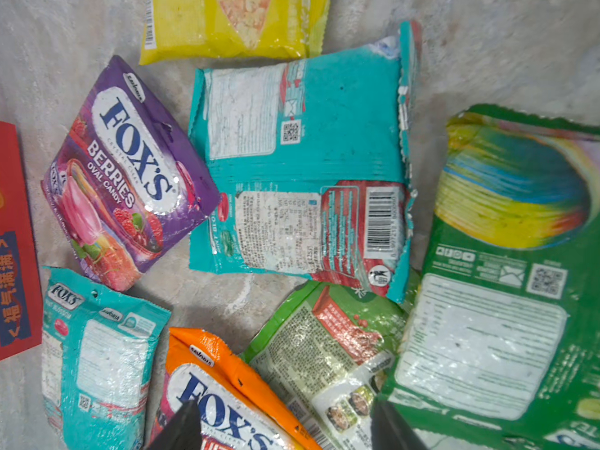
<question>Which way should you move, and how far in each direction, so you point directly at the yellow packet located at (209, 15)? (in mm) Leave out the unit. Count right and up as positive.</question>
<answer>-45, 122</answer>
<question>Relative to my fingertips, how far to the side is the purple packet located at (128, 185)? (in mm) Leave out the unit. Positive means right.</question>
<answer>-114</answer>
<question>Estimate the vertical offset, in the gripper frame, from the end-effector axis to the purple packet located at (128, 185). (in mm) Leave out the unit. Count up as positive.</question>
<answer>24</answer>
<question>Tell me whether the jaws would still fall short of the purple packet located at (128, 185) once pushed 76 millimeters along their axis. True or false?</question>
<answer>true</answer>
<question>Tell the distance of the fingers tips to the green snack packet located at (569, 358). (in mm) Leave out the unit.</question>
<answer>129</answer>
